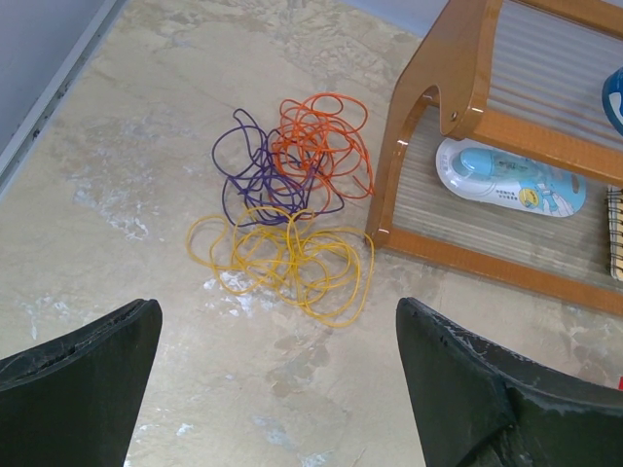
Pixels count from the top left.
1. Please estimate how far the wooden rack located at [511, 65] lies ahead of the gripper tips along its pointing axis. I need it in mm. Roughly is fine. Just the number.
205
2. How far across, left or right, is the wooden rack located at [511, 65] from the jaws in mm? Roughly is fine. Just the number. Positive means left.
-158
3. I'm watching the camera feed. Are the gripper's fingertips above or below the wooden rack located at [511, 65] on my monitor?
below
